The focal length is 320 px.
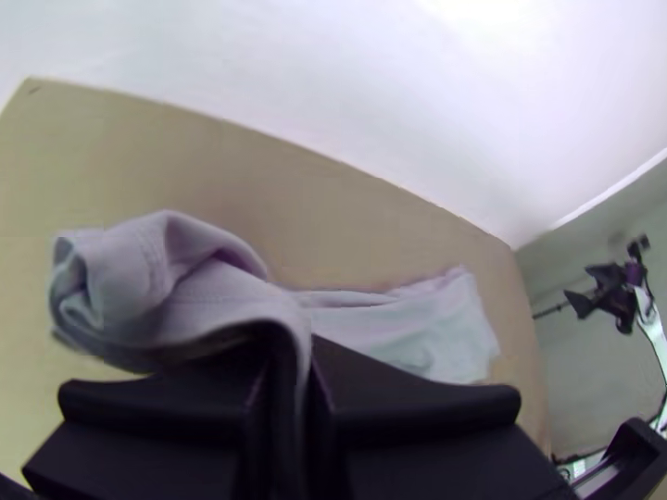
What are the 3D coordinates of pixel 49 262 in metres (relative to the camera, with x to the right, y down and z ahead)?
(-0.218, 0.009, 0.176)

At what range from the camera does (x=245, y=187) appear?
339 mm

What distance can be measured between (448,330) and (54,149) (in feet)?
1.842

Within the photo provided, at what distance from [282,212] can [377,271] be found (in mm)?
151

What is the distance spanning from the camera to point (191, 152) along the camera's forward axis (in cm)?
31.2

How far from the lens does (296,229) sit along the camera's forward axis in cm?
36.3

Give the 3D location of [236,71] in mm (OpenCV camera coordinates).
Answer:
(-110, -216, 330)

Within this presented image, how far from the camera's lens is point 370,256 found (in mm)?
426

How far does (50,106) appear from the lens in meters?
0.211

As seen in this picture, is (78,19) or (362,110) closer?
(78,19)

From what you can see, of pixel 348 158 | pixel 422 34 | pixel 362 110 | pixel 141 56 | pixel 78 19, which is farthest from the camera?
pixel 348 158

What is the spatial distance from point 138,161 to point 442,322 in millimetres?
456

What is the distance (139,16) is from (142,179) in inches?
7.30

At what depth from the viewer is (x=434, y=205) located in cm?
64.7

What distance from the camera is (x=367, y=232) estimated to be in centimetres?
44.6

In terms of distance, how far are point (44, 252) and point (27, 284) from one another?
0.031 m

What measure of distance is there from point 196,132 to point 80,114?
0.141 m

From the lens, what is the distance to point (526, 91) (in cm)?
43.0

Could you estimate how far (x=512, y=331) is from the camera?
27.33 inches

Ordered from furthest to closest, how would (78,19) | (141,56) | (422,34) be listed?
(422,34), (141,56), (78,19)

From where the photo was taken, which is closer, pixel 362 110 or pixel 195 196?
pixel 195 196

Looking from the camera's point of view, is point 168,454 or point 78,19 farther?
point 78,19

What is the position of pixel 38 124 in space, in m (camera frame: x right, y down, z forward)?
(-0.287, -0.131, 0.197)
